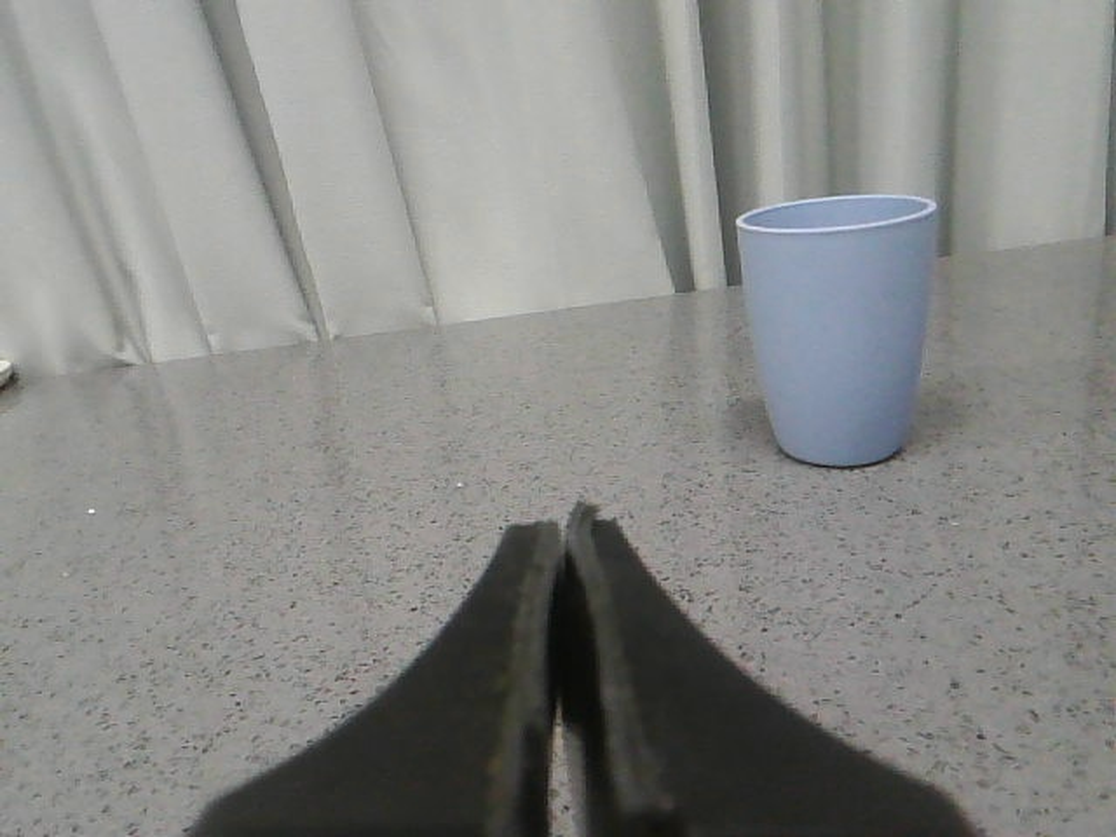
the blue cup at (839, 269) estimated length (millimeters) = 121
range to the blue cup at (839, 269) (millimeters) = 324
